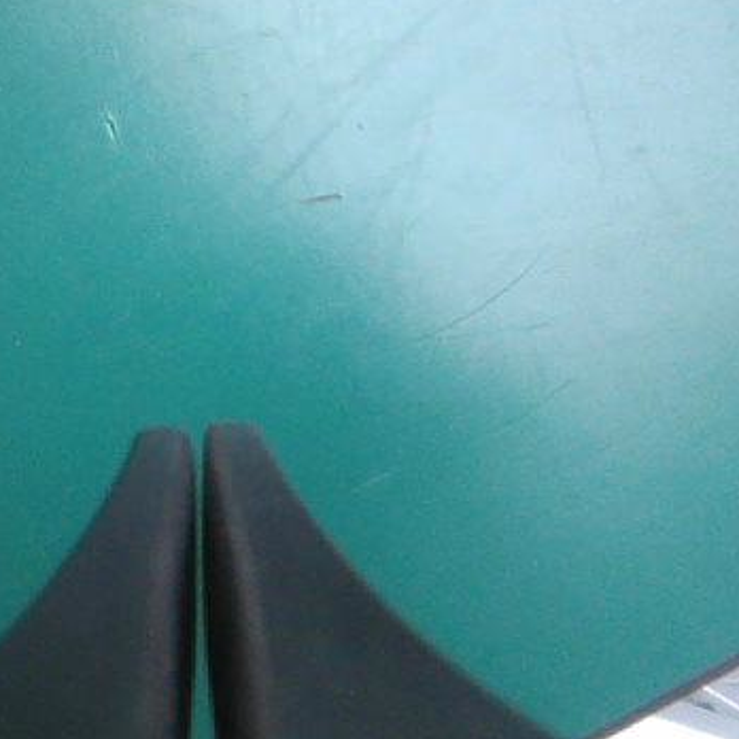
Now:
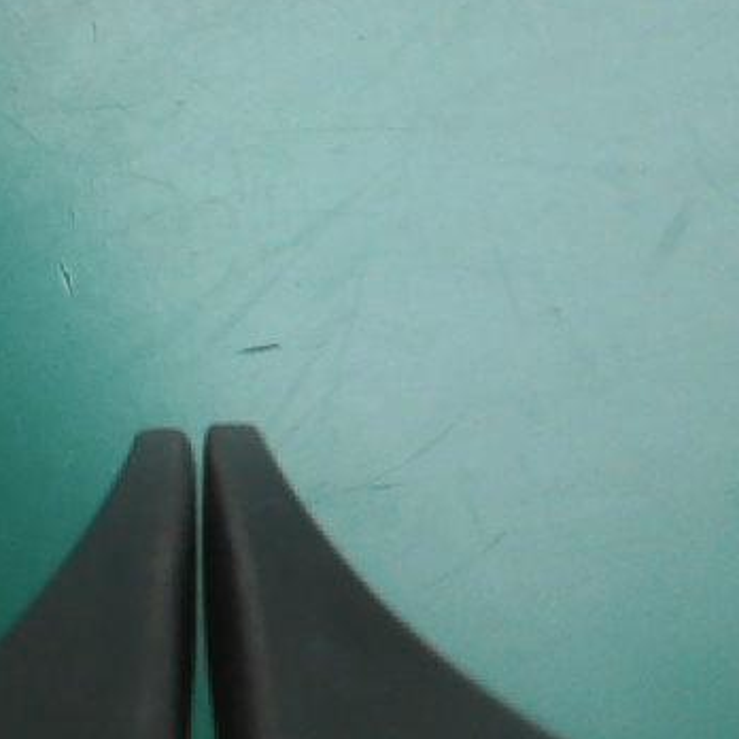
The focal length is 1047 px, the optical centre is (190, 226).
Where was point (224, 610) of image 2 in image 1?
on the gripper
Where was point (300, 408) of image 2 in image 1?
[363, 260]
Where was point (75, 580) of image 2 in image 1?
on the gripper
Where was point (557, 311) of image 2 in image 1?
[643, 149]
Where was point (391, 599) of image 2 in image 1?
[455, 447]
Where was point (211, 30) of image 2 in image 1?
out of view
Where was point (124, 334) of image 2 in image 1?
[175, 185]
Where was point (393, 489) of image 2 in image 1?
[460, 341]
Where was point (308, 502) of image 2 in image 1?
[372, 355]
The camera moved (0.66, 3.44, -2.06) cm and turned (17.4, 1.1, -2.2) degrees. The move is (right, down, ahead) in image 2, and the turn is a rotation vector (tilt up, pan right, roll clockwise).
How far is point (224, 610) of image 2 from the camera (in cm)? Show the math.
Same point in image 1: it moves with the camera, so can't triangulate
Depth by eye ≈ 9.1 cm
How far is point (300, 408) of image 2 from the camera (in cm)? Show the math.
Same point in image 1: (363, 260)
Lens distortion: small
Corrected for the turn = (363, 260) rotated by (-17.4, -1.1, 2.2) degrees = (344, 598)
Disparity in y = 598 - 408 = 190 px
Pixels from centre = 598 - 226 = 372 px
Depth = (focal length * move down - pixels from centre * move ahead) / disparity = (1047 * 3.44 - 372 * (-2.06)) / 190 = (3601.68 - (-766.32)) / 190 = 4368 / 190 = 23.0 cm
